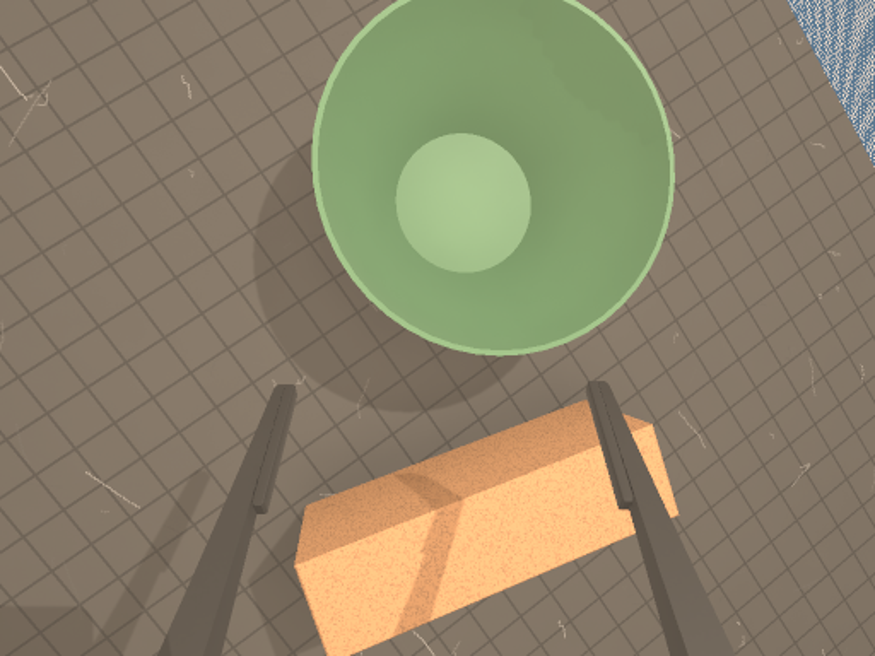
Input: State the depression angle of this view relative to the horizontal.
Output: ~80°
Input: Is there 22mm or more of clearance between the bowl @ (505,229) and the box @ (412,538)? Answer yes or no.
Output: yes
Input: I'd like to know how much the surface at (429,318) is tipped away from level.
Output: ~66°
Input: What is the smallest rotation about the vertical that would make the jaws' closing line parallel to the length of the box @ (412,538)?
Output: ~18°
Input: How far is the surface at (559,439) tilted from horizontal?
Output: ~90°
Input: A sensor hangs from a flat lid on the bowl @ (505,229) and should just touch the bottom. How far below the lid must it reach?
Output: ~58mm
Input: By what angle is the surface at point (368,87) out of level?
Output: ~64°
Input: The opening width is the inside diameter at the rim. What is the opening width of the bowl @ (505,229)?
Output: ~120mm
